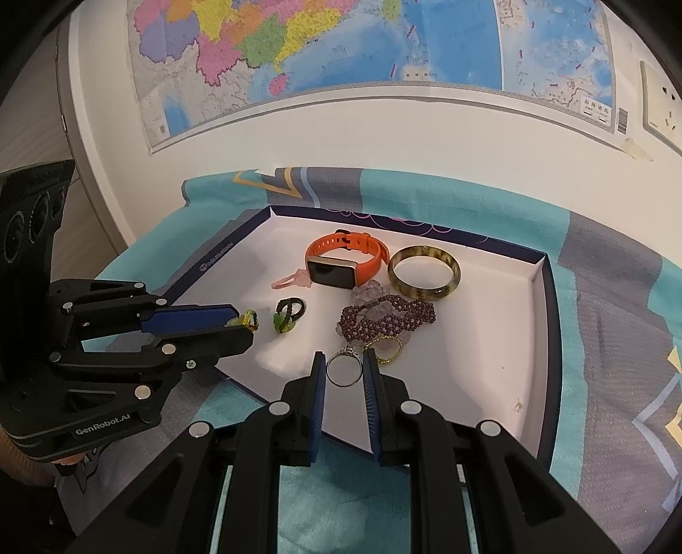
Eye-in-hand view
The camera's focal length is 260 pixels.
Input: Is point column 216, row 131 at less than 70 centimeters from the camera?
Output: Yes.
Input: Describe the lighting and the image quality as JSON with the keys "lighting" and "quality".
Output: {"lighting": "bright enough to see everything, fairly soft and even", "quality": "mostly clear, with wide-angle bending and dark corners"}
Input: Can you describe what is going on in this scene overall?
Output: A black gripper with blue pads reaches over a shallow white box holding jewelry and other small accessories, with a ring between its jaws. A second black gripper comes in from the left. The box sits on a teal and grey patterned cloth, and a colourful map hangs on the wall behind.
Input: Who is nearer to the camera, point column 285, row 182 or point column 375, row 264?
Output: point column 375, row 264
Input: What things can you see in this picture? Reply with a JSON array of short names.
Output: ["orange-banded watch", "mottled bangle", "purple beaded jewelry", "silver-coloured ring", "gold-coloured ring", "black and green hair tie", "pink clip-like item", "shallow white box with dark edges", "robot grippers", "patterned cloth", "wall map", "wall socket"]
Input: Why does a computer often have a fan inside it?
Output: The fan moves air past hot parts such as the processor to keep them from overheating.
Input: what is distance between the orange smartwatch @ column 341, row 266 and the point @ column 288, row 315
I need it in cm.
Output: 5.5
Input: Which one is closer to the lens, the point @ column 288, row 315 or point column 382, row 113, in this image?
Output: point @ column 288, row 315
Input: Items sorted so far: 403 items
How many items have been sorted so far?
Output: 403 items
